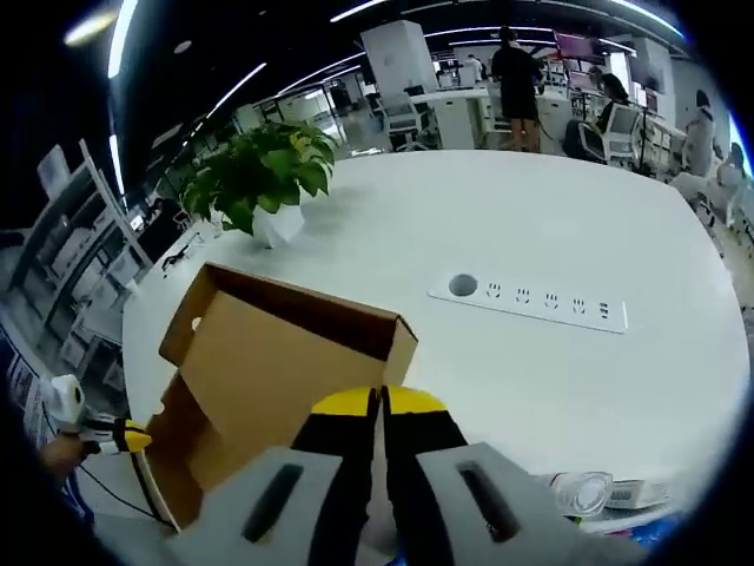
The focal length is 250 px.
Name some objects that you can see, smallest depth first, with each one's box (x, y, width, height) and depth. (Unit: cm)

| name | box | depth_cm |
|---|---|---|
| open cardboard box | [146, 264, 271, 264] | 19.7 |
| white power strip panel | [428, 272, 200, 62] | 26.6 |
| green potted plant | [180, 123, 156, 123] | 43.4 |
| white office chair | [483, 83, 28, 50] | 204.5 |
| white desk | [411, 87, 78, 63] | 227.2 |
| white office chair | [382, 93, 48, 58] | 258.8 |

